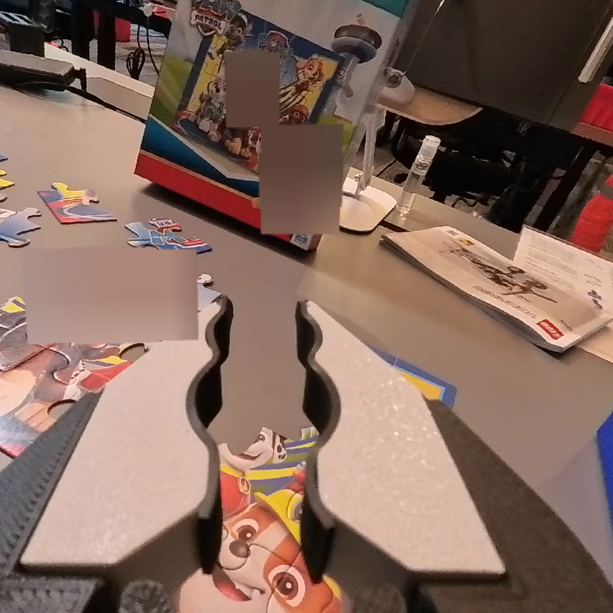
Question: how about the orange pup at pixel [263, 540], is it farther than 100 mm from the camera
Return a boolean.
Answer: True

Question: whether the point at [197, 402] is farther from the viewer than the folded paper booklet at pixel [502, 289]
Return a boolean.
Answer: False

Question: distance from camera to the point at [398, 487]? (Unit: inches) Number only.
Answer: 2.9

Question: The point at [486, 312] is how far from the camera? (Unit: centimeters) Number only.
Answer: 42.5

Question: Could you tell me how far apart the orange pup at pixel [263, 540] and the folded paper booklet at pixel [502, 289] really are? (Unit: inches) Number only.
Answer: 14.1

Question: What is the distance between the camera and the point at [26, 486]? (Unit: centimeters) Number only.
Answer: 6.8

